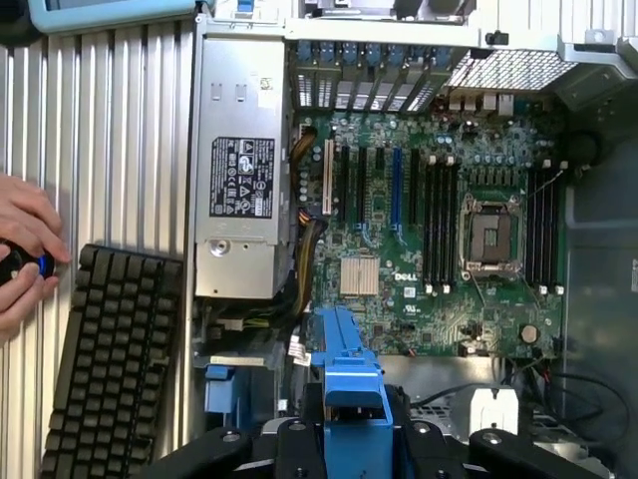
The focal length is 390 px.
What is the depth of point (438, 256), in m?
0.465
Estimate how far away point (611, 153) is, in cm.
40.4
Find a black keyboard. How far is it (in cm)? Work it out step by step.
Location: (125, 303)
Edge pixels: (61, 360), (163, 379)
Size in pixels = √((163 − 61)² + (379 − 360)²) = 104 px
Physical size ≈ 12.2 cm
Distance from the camera = focal length × physical size / size in pixels = 390 × 12.2 / 104 = 45.8 cm
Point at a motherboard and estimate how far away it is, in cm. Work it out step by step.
Location: (442, 246)
Edge pixels: (433, 108), (433, 354)
Size in pixels = 354 − 108 = 246 px
Physical size ≈ 29.3 cm
Distance from the camera = focal length × physical size / size in pixels = 390 × 29.3 / 246 = 46.5 cm
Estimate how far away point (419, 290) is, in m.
0.467
